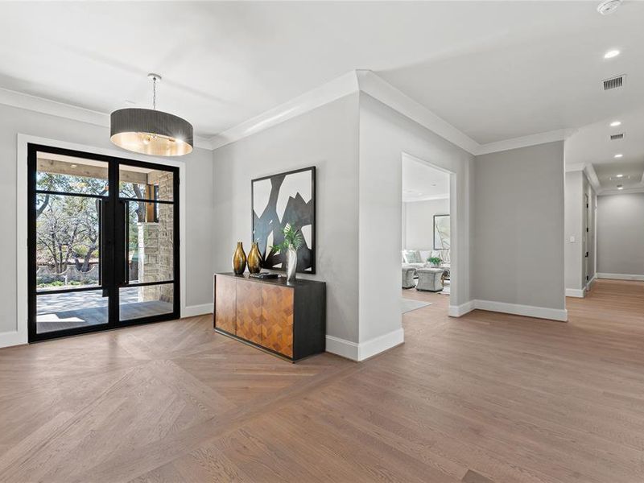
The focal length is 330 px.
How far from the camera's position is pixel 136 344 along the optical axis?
3789 mm

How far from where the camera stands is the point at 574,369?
10.4 ft

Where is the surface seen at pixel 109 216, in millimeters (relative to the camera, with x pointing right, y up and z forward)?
(-2838, 329, 4431)

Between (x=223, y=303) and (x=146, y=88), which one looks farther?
(x=223, y=303)

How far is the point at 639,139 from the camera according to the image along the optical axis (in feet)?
17.8

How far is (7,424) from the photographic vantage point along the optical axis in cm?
214

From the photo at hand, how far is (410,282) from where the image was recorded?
8498 millimetres

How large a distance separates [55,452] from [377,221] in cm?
305

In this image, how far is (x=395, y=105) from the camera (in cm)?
382

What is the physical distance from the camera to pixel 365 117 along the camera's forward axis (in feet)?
11.2

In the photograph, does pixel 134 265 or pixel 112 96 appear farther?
pixel 134 265

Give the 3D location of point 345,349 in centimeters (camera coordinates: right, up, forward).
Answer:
(24, -110, 341)

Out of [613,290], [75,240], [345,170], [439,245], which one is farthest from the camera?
[439,245]

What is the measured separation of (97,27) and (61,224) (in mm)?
2551

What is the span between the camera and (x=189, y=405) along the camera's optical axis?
2.43 metres

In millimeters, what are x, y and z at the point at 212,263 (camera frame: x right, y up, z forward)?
(-1799, -364, 5487)

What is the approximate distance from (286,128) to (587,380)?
394 cm

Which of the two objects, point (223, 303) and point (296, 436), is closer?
point (296, 436)

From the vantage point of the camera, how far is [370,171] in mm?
3499

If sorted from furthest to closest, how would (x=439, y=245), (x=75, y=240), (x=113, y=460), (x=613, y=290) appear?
(x=439, y=245) > (x=613, y=290) > (x=75, y=240) > (x=113, y=460)

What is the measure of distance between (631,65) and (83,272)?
251 inches

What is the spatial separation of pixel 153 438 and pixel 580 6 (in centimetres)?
406

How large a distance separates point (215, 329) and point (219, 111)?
2.82m
